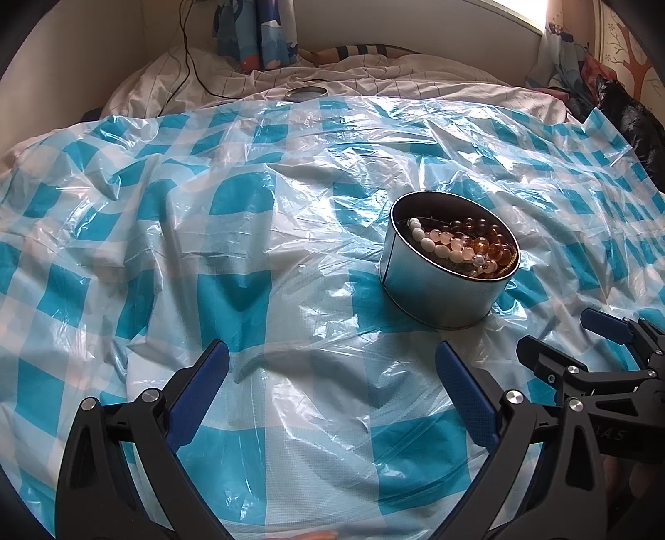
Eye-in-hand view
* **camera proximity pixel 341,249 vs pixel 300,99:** Pixel 341,249
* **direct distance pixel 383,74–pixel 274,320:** 745 mm
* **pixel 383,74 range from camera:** 565 mm
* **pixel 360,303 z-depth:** 166 mm
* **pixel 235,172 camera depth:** 235 mm
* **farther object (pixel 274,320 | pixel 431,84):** Pixel 431,84
